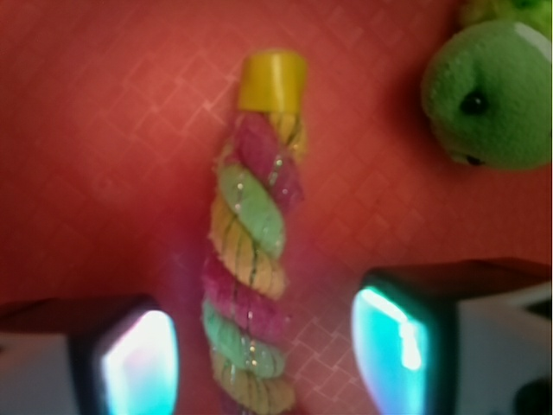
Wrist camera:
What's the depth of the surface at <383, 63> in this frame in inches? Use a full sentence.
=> The surface at <383, 63> is at a depth of 2.8 inches.
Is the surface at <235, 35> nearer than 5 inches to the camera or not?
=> Yep.
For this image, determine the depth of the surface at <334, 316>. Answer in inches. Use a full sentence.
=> The surface at <334, 316> appears at a camera distance of 3.1 inches.
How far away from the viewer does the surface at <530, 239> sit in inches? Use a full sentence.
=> Measured from the camera, the surface at <530, 239> is 3.5 inches away.
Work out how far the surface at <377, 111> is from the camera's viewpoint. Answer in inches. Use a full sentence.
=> The surface at <377, 111> sits 2.8 inches from the camera.
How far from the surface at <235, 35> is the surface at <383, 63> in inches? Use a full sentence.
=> The Euclidean distance from the surface at <383, 63> to the surface at <235, 35> measures 1.5 inches.
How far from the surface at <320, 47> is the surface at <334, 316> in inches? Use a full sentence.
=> The distance of the surface at <334, 316> from the surface at <320, 47> is about 2.8 inches.
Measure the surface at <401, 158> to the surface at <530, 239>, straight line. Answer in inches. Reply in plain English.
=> Straight-line distance, the surface at <401, 158> to the surface at <530, 239>: 2.4 inches.
